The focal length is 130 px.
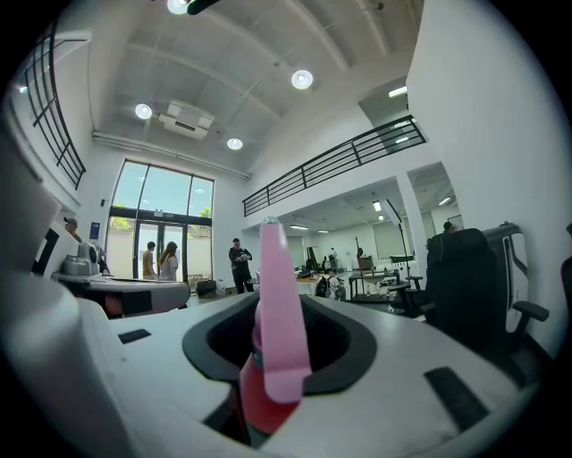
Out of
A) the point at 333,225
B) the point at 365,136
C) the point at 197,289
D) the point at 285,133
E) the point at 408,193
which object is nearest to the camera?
the point at 408,193

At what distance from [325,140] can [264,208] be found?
223.7 cm

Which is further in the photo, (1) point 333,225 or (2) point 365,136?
(1) point 333,225

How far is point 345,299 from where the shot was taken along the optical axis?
230.4cm

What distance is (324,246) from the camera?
6.085 m

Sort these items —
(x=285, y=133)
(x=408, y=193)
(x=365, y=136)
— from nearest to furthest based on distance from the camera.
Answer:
(x=408, y=193) < (x=365, y=136) < (x=285, y=133)

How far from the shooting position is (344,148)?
232.2 cm

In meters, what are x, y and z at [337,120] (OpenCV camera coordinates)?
(1.132, -2.378, 2.413)

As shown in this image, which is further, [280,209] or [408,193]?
[280,209]

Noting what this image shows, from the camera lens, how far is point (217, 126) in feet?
10.162

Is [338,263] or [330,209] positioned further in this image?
[338,263]

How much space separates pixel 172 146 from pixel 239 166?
7.179 ft

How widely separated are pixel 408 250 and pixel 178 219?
8144 mm

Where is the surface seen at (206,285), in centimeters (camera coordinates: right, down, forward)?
(-202.2, 147.9, 300.6)

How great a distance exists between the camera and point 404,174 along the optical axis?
1.538m

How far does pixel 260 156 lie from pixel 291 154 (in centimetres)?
122.3

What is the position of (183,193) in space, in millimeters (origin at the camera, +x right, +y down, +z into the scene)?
(-2952, -987, 3286)

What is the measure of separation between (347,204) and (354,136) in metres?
1.542

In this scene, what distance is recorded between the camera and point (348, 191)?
215.4 centimetres

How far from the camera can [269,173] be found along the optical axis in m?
3.764

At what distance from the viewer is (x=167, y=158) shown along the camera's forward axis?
9.274ft

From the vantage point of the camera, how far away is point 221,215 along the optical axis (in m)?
3.796

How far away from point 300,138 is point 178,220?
387.1 cm
